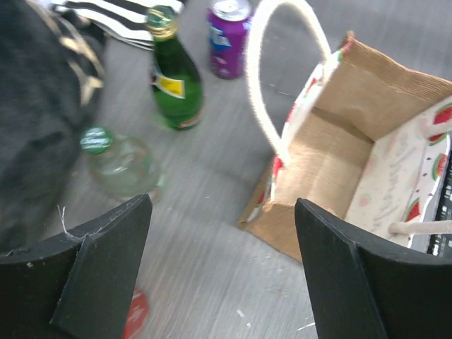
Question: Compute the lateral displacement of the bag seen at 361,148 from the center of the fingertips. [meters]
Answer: Approximately 0.206 meters to the right.

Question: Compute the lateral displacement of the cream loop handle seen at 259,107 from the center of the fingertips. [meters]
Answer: Approximately 0.027 meters to the right.

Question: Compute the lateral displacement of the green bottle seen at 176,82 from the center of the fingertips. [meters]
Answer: Approximately 0.053 meters to the left.

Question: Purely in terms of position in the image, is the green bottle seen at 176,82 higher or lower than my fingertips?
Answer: In the image, the green bottle seen at 176,82 appears higher than the fingertips.

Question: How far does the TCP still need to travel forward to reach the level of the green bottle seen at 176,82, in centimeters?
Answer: Around 19.0 centimeters to go.

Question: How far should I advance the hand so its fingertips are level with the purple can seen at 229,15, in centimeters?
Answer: 28.1 centimeters more.

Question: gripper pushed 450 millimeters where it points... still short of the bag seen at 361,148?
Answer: no

